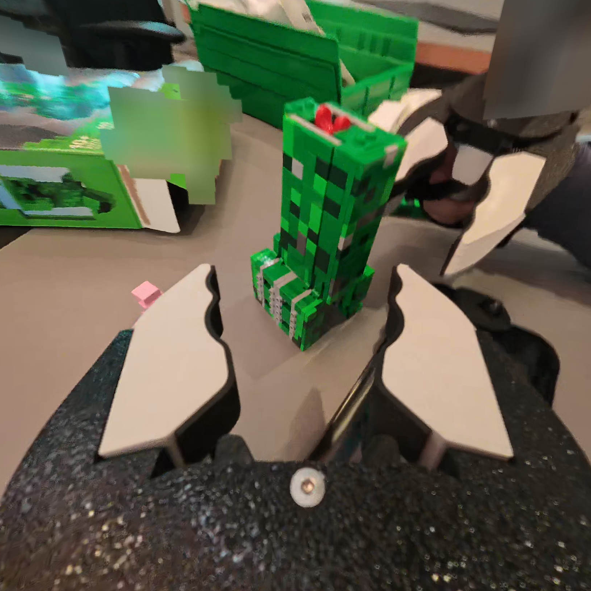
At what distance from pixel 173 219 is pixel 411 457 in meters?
0.266

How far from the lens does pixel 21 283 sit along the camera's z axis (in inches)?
9.72

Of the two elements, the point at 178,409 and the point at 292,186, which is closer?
the point at 178,409

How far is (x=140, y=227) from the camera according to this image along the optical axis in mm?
288

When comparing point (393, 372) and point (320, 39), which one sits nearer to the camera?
point (393, 372)

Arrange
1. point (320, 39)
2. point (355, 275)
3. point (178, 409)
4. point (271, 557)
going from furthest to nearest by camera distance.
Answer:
point (320, 39), point (355, 275), point (178, 409), point (271, 557)

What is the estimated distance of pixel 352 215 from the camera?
0.443 ft

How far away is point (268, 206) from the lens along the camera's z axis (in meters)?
0.329

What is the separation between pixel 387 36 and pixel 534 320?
477mm

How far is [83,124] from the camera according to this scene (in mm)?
259

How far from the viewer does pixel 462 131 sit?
19.1cm

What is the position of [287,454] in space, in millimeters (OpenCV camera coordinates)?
(-5, 95, 178)

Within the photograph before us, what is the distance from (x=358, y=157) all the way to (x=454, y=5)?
1.177m

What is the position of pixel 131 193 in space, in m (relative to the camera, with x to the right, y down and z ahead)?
(-0.144, -0.090, 0.258)

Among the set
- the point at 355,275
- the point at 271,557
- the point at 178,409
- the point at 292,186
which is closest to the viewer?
the point at 271,557

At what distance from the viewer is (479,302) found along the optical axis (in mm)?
239

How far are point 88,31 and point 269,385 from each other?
3.107 ft

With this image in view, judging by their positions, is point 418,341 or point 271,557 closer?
point 271,557

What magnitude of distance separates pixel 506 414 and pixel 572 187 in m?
0.263

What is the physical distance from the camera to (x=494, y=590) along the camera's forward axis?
40mm

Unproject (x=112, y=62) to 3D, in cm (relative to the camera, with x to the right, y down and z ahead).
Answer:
(-52.4, -67.0, 82.9)

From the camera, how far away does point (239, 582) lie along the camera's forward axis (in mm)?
42

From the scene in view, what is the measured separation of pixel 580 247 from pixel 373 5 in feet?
2.913
